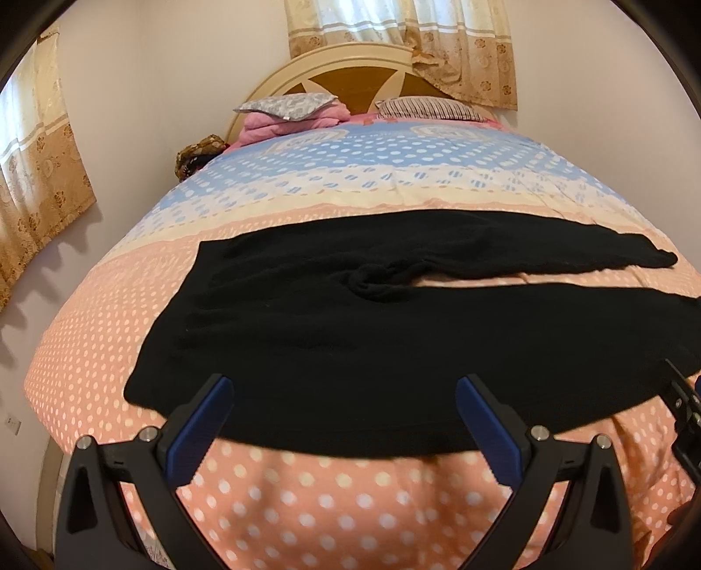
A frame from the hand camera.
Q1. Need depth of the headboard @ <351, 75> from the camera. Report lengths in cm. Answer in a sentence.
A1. The camera is separated from the headboard @ <351, 75> by 125.7 cm.

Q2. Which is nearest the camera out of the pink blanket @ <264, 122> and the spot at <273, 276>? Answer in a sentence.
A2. Of the pink blanket @ <264, 122> and the spot at <273, 276>, the lower depth value goes to the spot at <273, 276>.

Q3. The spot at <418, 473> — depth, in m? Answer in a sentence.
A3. The camera is separated from the spot at <418, 473> by 0.142 m.

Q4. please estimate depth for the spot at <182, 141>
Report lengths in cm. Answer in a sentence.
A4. The depth of the spot at <182, 141> is 152.5 cm.

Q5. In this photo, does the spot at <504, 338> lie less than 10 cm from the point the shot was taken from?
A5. no

